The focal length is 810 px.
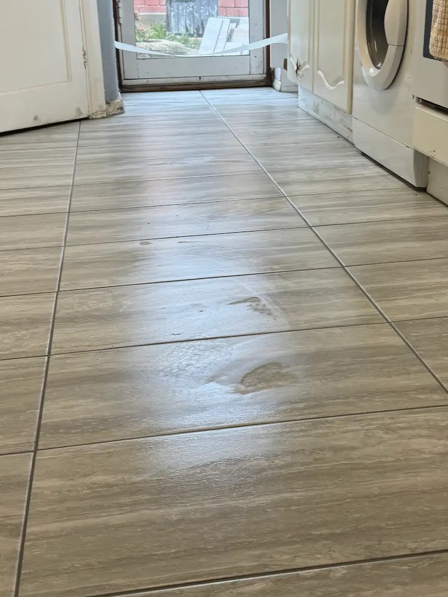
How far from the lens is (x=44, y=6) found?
3.52 meters

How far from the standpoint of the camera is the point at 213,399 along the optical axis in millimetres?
1356

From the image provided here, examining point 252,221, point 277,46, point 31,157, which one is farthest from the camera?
point 277,46

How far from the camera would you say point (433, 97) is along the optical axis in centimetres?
221

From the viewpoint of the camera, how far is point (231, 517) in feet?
3.53

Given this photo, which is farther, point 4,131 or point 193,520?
point 4,131

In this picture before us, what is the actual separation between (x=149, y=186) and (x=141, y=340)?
1.14 m

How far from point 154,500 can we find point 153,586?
0.54ft

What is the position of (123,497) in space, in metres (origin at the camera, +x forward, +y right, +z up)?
(1.13, -0.14, -0.27)

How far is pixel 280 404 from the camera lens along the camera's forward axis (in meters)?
1.33

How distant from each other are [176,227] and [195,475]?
113cm

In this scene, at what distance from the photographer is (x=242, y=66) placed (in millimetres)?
4573

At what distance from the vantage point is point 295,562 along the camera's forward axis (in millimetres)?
995

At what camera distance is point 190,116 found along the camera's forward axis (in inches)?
148

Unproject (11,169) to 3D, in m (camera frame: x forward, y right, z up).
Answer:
(2.92, -0.77, 0.47)

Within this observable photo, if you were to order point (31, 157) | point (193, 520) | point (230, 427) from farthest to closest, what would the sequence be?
point (31, 157) → point (230, 427) → point (193, 520)

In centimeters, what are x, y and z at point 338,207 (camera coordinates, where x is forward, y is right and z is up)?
(233, 33, 26)

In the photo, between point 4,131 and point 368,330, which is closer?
point 368,330

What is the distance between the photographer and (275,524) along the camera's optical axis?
3.49 ft

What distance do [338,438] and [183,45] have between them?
12.1 ft

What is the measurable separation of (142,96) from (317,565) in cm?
371

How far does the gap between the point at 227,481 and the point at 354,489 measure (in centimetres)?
17
